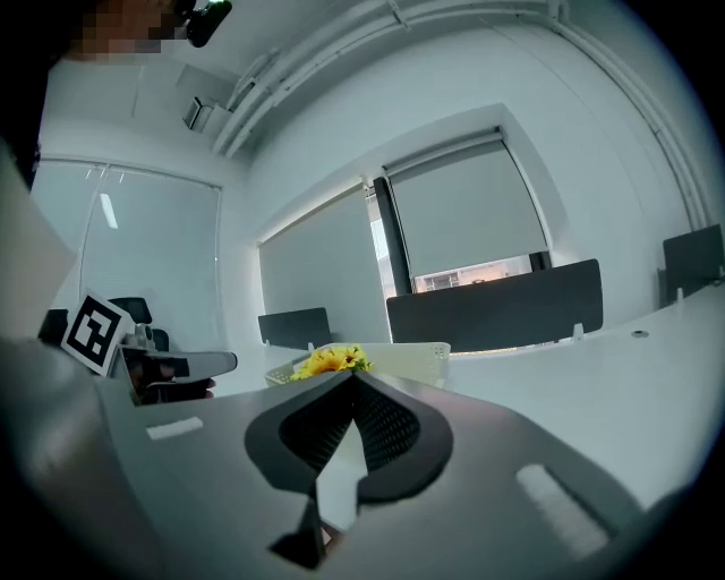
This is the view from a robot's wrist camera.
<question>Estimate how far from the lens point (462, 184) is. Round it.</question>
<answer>0.71 meters</answer>
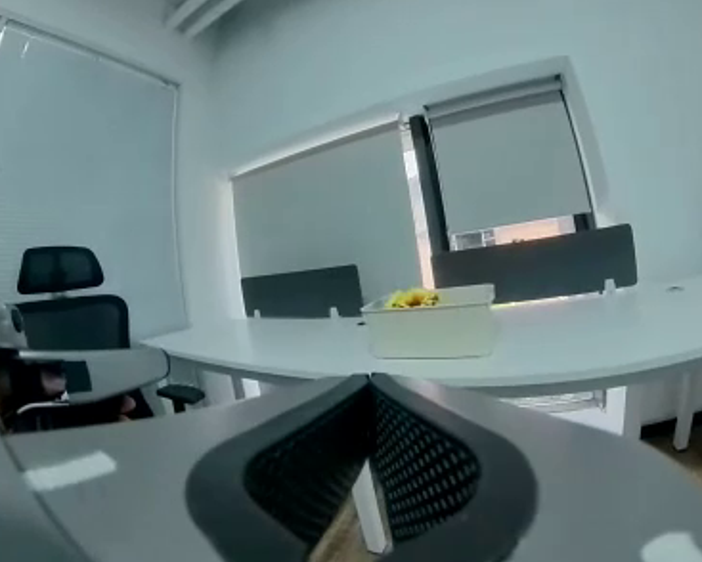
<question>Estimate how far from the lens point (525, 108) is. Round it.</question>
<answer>1.07 meters</answer>
